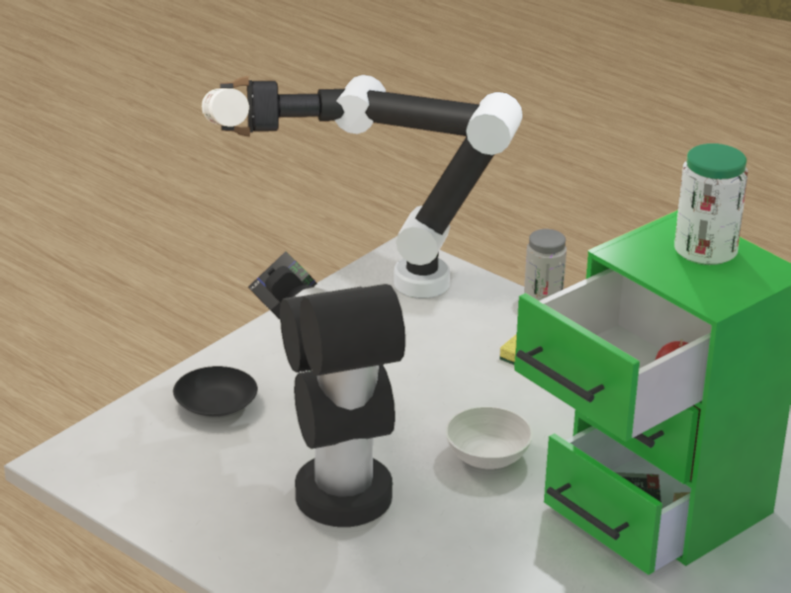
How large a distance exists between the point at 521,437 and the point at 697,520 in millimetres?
345

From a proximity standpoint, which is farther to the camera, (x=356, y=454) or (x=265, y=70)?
(x=265, y=70)

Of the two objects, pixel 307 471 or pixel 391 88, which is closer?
pixel 307 471

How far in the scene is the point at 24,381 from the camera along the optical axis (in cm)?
437.9

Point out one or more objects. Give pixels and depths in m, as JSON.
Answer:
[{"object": "bowl", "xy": [215, 390], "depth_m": 2.966}, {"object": "bottle", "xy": [224, 107], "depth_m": 3.073}]

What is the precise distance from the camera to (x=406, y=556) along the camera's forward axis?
2641 millimetres

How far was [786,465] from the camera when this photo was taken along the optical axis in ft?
9.299

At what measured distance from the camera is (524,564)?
8.631 ft

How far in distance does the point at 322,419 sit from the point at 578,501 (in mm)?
383

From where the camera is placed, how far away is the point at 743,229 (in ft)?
16.516

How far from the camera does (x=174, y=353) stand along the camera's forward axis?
14.723 ft

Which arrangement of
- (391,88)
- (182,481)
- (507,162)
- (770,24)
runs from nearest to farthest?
(182,481) → (507,162) → (391,88) → (770,24)

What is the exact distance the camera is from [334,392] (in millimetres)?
2589

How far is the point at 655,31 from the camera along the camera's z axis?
20.060 feet

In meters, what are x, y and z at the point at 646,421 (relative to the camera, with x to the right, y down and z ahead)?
(0.321, 0.160, 2.435)

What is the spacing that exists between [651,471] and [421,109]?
0.730m

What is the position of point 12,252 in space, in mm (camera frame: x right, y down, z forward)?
(-982, -113, 4867)

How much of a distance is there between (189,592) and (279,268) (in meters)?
0.510
